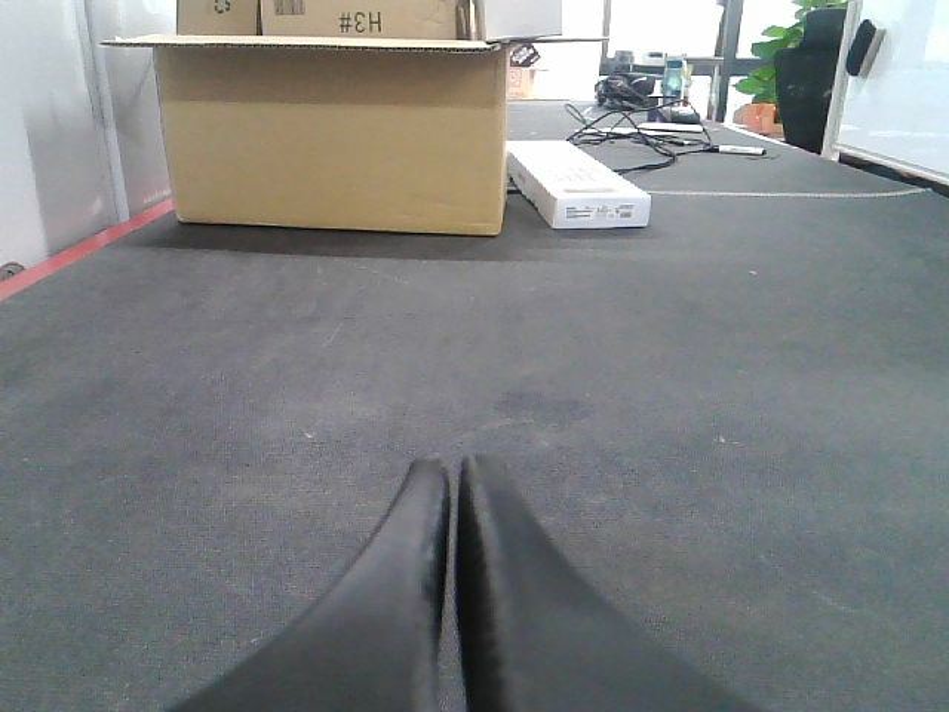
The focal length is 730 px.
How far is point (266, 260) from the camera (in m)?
0.881
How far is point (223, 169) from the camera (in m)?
0.989
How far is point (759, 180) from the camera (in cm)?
138.6
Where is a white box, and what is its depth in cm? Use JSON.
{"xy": [579, 184], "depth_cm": 110.4}
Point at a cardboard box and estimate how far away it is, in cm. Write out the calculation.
Pixel: (334, 134)
Opposite edges: (165, 131), (503, 138)
Span in the image = √((503 − 165)² + (138 − 131)²) = 338 px
Physical span ≈ 44.6 cm
Distance = focal length × physical span / span in the image = 730 × 44.6 / 338 = 96.3 cm
